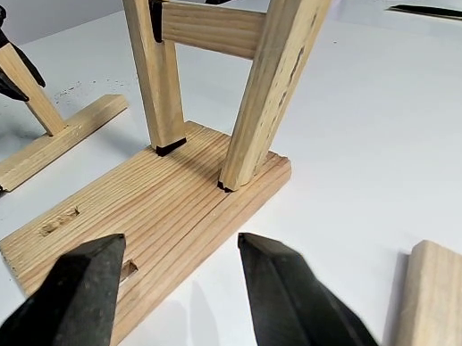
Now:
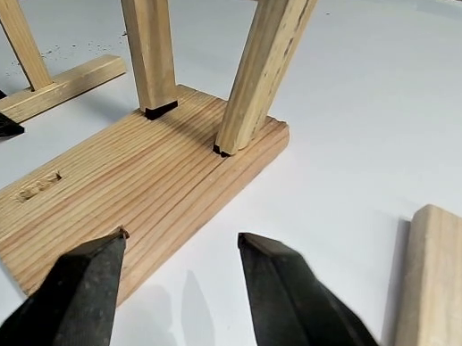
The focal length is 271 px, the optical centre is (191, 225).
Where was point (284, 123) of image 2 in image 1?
[286, 158]
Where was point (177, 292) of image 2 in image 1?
[182, 322]
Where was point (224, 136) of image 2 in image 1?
[227, 173]
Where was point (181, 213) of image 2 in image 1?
[186, 247]
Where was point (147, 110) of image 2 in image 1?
[157, 147]
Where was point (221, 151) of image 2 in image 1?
[224, 186]
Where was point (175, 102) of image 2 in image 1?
[184, 139]
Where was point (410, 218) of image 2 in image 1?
[409, 253]
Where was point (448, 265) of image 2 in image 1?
[442, 302]
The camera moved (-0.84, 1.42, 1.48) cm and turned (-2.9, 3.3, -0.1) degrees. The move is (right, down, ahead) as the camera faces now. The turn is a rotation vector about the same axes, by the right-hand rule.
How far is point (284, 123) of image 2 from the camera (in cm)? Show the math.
In image 1: (286, 158)
Lens distortion: small
With the camera's turn undone = (286, 158) rotated by (2.9, -3.3, 0.1) degrees = (270, 145)
Parallax in y = 145 - 123 = 22 px
Pixels from centre = 145 - 225 = -80 px
Depth = (focal length · move down - pixels from centre · move ahead) / parallax = (271 · 1.42 - (-80) · 1.48) / 22 = (384.82 - (-118.4)) / 22 = 503.22 / 22 = 22.9 cm
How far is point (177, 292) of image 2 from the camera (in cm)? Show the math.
In image 1: (182, 322)
Lens distortion: small
With the camera's turn undone = (182, 322) rotated by (2.9, -3.3, 0.1) degrees = (166, 307)
Parallax in y = 307 - 292 = 15 px
Pixels from centre = 307 - 225 = 82 px
Depth = (focal length · move down - pixels from centre · move ahead) / parallax = (271 · 1.42 - 82 · 1.48) / 15 = (384.82 - 121.36) / 15 = 263.46 / 15 = 17.6 cm
